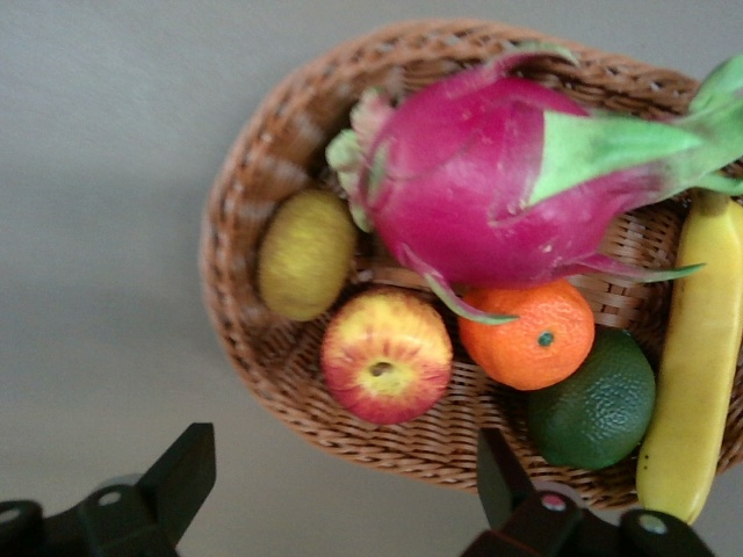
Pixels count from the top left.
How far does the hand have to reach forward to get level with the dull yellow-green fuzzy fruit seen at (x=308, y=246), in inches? 2.1
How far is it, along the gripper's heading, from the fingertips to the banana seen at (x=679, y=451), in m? 0.077
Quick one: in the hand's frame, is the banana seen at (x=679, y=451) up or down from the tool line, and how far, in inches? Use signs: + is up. -1.4
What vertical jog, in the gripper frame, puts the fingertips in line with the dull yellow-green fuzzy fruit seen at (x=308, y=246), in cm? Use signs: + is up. 7.5
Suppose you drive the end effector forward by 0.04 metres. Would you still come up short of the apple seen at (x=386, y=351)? Yes
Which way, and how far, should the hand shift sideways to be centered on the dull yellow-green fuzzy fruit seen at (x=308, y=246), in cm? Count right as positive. -2.1
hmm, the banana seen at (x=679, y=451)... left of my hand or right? right
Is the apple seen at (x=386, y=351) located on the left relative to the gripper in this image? No
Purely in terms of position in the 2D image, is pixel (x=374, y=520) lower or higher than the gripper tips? Lower
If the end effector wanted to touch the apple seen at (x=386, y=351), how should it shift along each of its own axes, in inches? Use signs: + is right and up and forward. [0.6, 0.9, 2.4]
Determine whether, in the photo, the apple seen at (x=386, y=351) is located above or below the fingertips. Above
